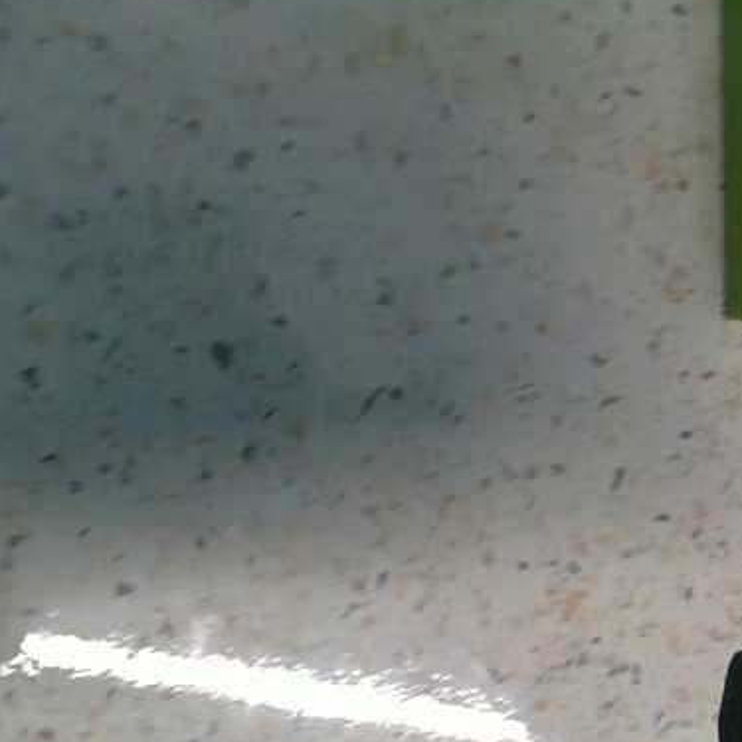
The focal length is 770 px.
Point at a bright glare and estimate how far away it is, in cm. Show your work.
Location: (297, 691)
Edges: (21, 650), (520, 722)
Apparent span = √((520 - 21)² + (722 - 650)²) = 504 px
Physical span ≈ 8.8 cm
Depth = focal length · physical span / apparent span = 770 · 8.8 / 504 = 13.4 cm
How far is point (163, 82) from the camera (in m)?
0.108
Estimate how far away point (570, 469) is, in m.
0.134
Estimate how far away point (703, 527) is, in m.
0.143
